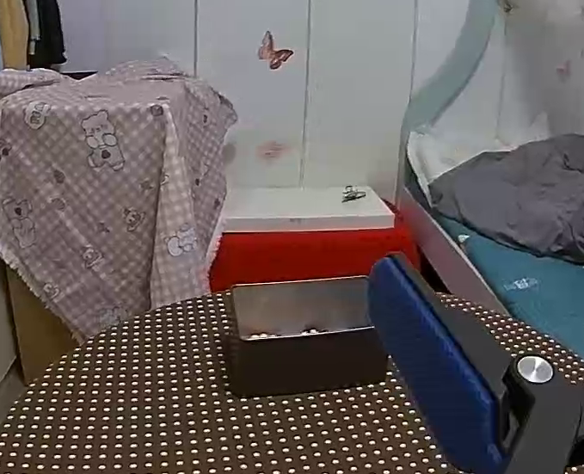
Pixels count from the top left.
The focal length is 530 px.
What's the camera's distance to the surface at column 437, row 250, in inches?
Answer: 64.4
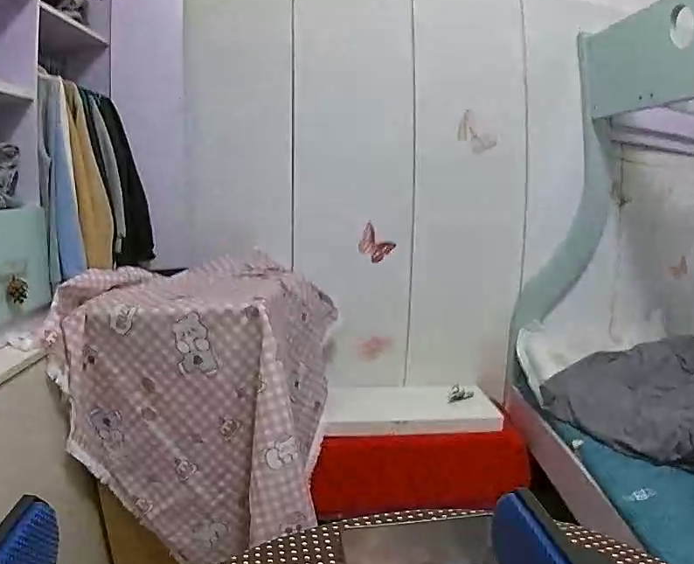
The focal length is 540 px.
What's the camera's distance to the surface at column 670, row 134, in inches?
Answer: 67.6
